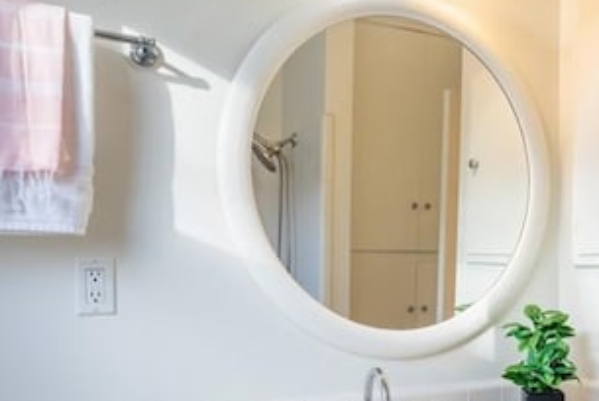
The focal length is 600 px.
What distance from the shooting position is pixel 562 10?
1.62 meters

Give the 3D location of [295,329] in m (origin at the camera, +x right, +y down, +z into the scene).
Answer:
(0.00, 0.29, 1.33)

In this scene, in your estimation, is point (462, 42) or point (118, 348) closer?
point (118, 348)

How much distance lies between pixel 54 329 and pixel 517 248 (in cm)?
108

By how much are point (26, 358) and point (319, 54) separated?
0.87 metres

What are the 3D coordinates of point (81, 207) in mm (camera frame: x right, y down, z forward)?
(-383, 20, 1174)

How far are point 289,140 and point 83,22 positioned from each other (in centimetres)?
44

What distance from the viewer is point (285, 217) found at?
136cm

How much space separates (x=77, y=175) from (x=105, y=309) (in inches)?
10.4

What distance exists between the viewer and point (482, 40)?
1.52 m

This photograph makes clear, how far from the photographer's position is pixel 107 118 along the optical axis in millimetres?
1292

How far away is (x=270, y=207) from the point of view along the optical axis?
1.35 meters

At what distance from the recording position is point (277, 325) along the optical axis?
52.0 inches

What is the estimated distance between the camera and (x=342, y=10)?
143 centimetres

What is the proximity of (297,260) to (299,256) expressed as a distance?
0.01 m

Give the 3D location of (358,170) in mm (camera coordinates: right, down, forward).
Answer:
(148, -69, 1440)

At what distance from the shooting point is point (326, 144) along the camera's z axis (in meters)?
1.42

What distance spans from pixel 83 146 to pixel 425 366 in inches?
34.6

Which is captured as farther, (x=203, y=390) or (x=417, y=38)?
(x=417, y=38)

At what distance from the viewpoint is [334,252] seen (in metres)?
1.39
